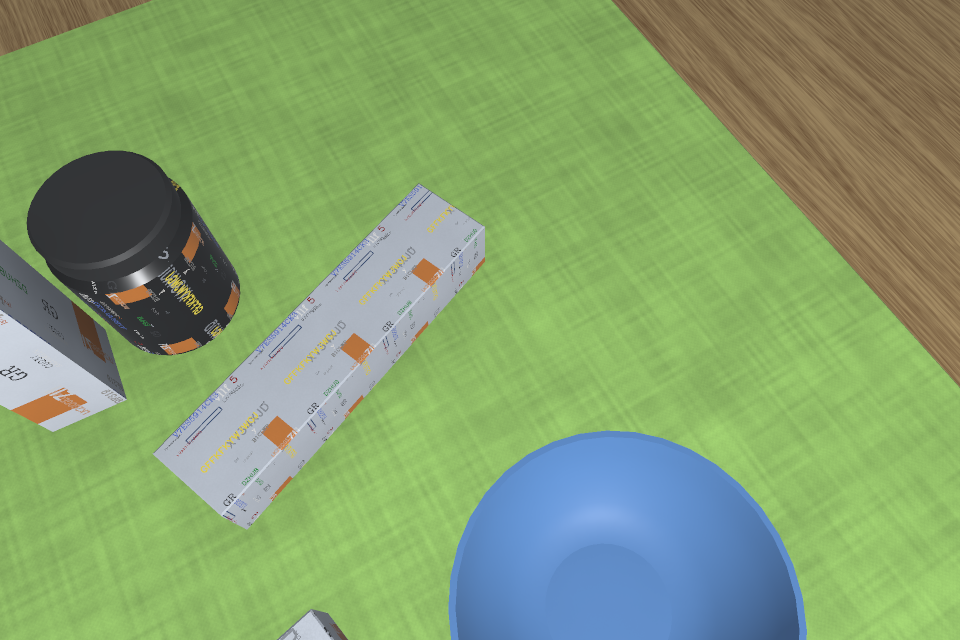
Q1. Please report the distance between the lens and the box at 324,357.
[1] 0.175 metres [2] 0.356 metres [3] 0.726 metres [4] 0.086 metres
A1. 2

Q2. Estimate depth: the jar at 134,251.
[1] 0.315 metres [2] 0.776 metres [3] 0.494 metres [4] 0.201 metres
A2. 1

Q3. From this vantage point, how far off is the surface at 57,257?
[1] 0.572 metres [2] 0.312 metres [3] 0.093 metres [4] 0.171 metres
A3. 2

Q4. Straight-line distance, the surface at 129,158 to the box at 324,357?
[1] 0.069 metres [2] 0.130 metres
A4. 2

Q5. Looking at this photo, is the surface at 413,401 or the surface at 92,293 farther from where the picture was taken?
[1] the surface at 413,401 [2] the surface at 92,293
A5. 1

Q6. Using depth, how far is the surface at 589,287 from the surface at 675,604?
[1] 0.369 metres [2] 0.535 metres [3] 0.255 metres [4] 0.176 metres
A6. 4

Q7. how far is it the surface at 57,257 to the surface at 92,293
[1] 0.012 metres [2] 0.022 metres
A7. 2

Q8. camera to the surface at 675,604 distance pls
[1] 0.199 metres [2] 0.340 metres
A8. 2

